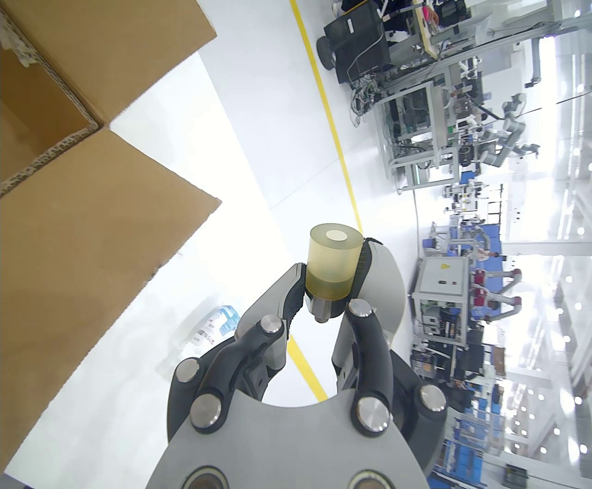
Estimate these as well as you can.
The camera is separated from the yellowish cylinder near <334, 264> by 100 mm.
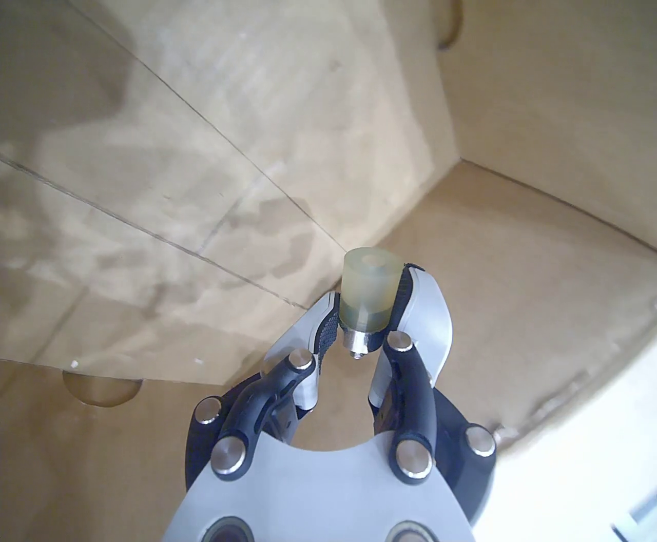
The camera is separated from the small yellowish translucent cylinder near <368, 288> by 99 mm.
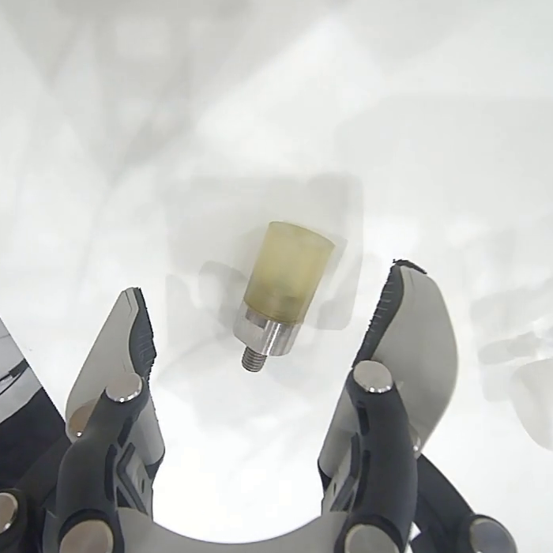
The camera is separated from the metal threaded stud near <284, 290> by 141 mm.
